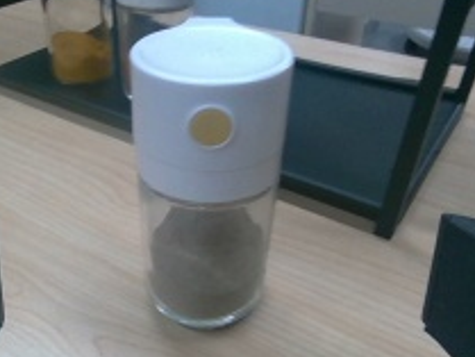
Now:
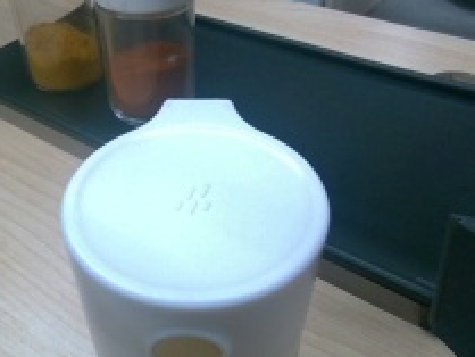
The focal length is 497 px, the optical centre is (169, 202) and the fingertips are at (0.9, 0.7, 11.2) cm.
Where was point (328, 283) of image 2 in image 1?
[302, 208]
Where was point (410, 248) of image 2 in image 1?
[364, 180]
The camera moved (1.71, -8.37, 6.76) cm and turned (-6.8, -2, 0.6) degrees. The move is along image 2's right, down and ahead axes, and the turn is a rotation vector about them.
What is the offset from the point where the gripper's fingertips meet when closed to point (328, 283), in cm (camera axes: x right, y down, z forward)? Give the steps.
Match in image 1: (302, 208)
Lens distortion: small
With the camera's turn undone = (302, 208) rotated by (6.8, 2, -0.6) degrees = (321, 147)
Parallax in y = 147 - 283 = -136 px
Pixels from centre = 147 - 202 = -55 px
Depth = (focal length * move down - pixels from centre * move ahead) / parallax = (497 * (-8.37) - (-55) * 6.76) / (-136) = (-4159.89 - (-371.8)) / (-136) = -3788.09 / (-136) = 27.9 cm
Right of the camera = (x - centre x) * depth / focal length = (328 - 169) * 27.9 / 497 = 8.9 cm
Down from the camera = (y - centre y) * depth / focal length = (283 - 202) * 27.9 / 497 = 4.5 cm
Offset = (right, down, depth) - fingertips = (8.9, 4.5, 27.9) - (0.9, 0.7, 11.2) = (8.0, 3.8, 16.7) cm
Would the fingertips close on that exact spot? no
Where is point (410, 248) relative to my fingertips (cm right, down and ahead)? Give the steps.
Match in image 1: (364, 180)
Lens distortion: small
With the camera's turn undone = (364, 180) rotated by (6.8, 2, -0.6) degrees = (386, 117)
Parallax in y = 117 - 248 = -131 px
Pixels from centre = 117 - 202 = -85 px
Depth = (focal length * move down - pixels from centre * move ahead) / parallax = (497 * (-8.37) - (-85) * 6.76) / (-131) = (-4159.89 - (-574.6)) / (-131) = -3585.29 / (-131) = 27.4 cm
Right of the camera = (x - centre x) * depth / focal length = (410 - 169) * 27.4 / 497 = 13.3 cm
Down from the camera = (y - centre y) * depth / focal length = (248 - 202) * 27.4 / 497 = 2.5 cm
Offset = (right, down, depth) - fingertips = (13.3, 2.5, 27.4) - (0.9, 0.7, 11.2) = (12.4, 1.8, 16.2) cm
Would the fingertips close on that exact spot? no
